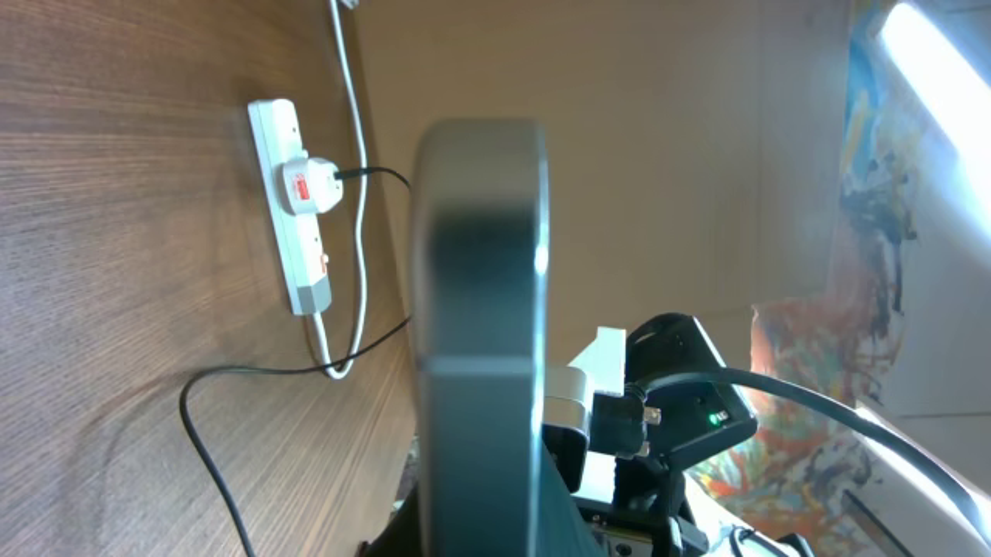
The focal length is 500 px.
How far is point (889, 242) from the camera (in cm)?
237.0
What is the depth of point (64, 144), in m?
0.254
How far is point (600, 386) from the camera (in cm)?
15.4
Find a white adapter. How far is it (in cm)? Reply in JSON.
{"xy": [304, 191], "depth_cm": 44.0}
